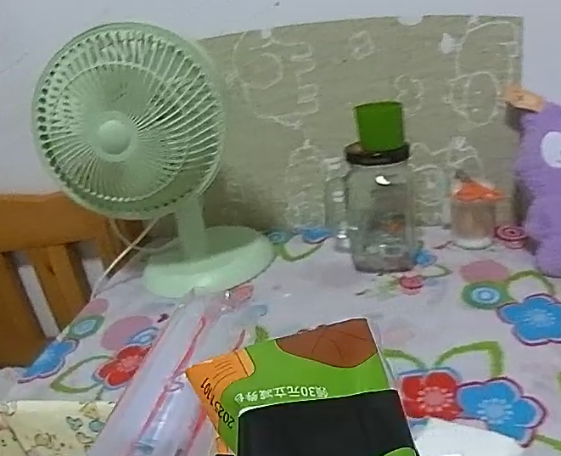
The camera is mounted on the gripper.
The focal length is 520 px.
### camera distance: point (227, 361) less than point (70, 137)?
yes

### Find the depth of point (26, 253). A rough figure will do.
863 mm

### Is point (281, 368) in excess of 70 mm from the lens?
yes

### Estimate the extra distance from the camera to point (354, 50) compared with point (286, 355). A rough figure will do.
511 mm

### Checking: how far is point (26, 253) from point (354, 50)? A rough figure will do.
641 mm

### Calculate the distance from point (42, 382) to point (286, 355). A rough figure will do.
461 mm

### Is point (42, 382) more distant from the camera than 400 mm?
yes

